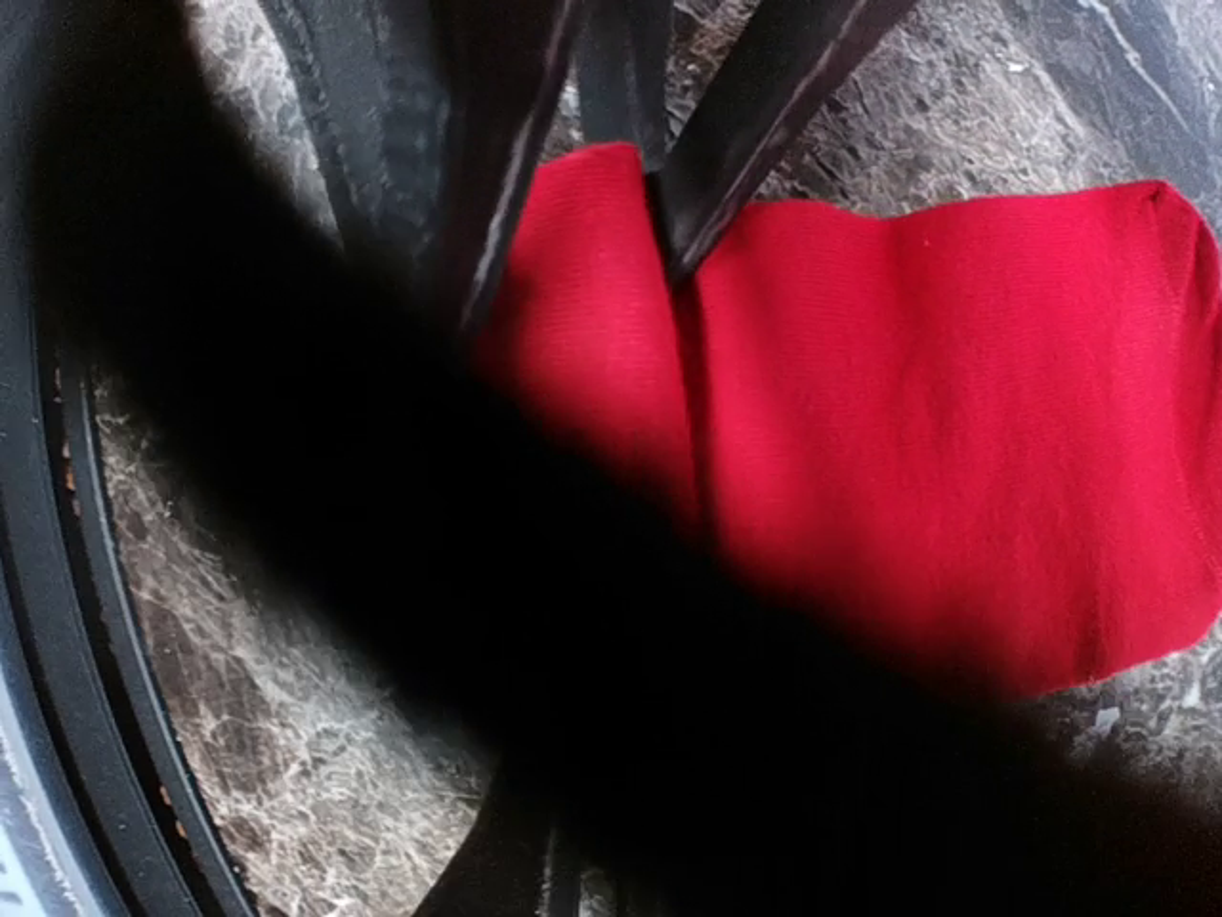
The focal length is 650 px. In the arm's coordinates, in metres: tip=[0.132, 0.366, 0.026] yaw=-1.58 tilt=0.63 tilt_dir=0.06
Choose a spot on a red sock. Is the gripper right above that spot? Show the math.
Red sock: pixel (940, 419)
Going straight down, the gripper lands at: (607, 656)
Offset right in the picture ≈ 0.051 m
Offset up in the picture ≈ 0.036 m
Picture right, in the arm's axes = (cos(yaw), sin(yaw)) = (cos(-1.58), sin(-1.58)) = (-0.009, -1.000)
Picture up, in the arm's axes = (-sin(yaw), cos(yaw)) = (1.000, -0.009)
Move = offset right × picture right + offset up × picture up = 0.051 × (-0.009, -1.000) + 0.036 × (1.000, -0.009) = (0.036, -0.051) m
Goal = tip + move = (0.132, 0.366) + (0.036, -0.051) = (0.168, 0.315) m
Length of the move = √(0.036² + (-0.051)²) = 0.062 m
Lined up (within 0.02 m)? 0.062 ≥ 0.02, so no
